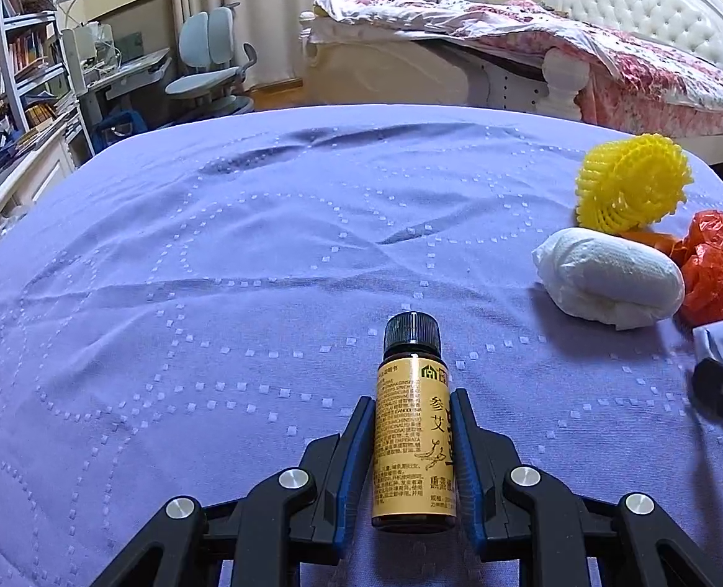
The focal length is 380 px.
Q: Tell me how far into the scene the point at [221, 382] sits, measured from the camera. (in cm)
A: 14.6
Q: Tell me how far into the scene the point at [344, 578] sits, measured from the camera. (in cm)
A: 9.1
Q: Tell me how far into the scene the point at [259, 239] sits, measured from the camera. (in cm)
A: 21.1
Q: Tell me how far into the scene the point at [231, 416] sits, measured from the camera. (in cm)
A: 13.5
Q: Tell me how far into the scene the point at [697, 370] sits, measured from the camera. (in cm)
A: 10.6
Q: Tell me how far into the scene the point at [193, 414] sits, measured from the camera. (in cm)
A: 13.6
